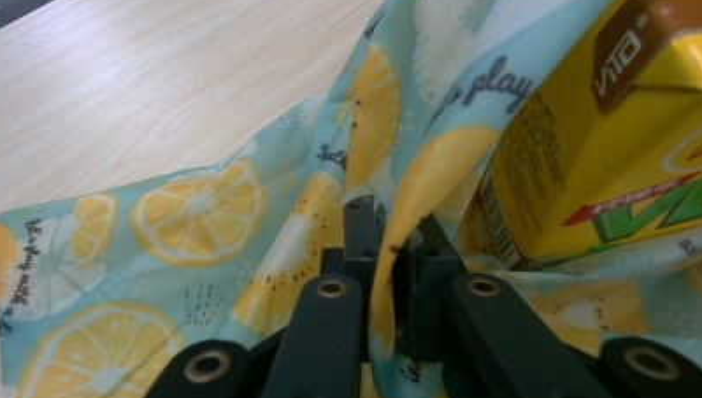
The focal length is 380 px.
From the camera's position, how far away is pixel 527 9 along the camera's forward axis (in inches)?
2.43

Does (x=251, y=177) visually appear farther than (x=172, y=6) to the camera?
No

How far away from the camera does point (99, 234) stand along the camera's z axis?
6.33 inches

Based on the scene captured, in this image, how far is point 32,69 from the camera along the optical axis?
0.25 m

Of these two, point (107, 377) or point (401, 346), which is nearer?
point (401, 346)

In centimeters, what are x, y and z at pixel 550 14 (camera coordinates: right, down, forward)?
(3.2, -2.9, 6.0)

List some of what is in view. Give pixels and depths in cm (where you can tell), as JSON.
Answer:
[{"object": "bag", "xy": [192, 207], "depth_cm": 16.2}, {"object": "carton", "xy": [613, 139]}]

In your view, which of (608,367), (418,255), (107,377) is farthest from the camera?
(107,377)

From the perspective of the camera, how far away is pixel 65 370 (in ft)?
0.47

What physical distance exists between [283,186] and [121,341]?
0.09 m

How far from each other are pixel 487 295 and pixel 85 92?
26.9 cm

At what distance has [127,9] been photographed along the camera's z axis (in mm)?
276

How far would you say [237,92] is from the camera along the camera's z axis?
0.737 ft

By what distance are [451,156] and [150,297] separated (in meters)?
0.14

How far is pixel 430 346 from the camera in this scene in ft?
0.26

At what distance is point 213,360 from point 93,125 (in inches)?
8.64

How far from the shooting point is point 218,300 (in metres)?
0.15

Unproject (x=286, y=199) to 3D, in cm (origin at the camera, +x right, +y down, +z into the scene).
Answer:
(-2.8, 0.0, 17.0)
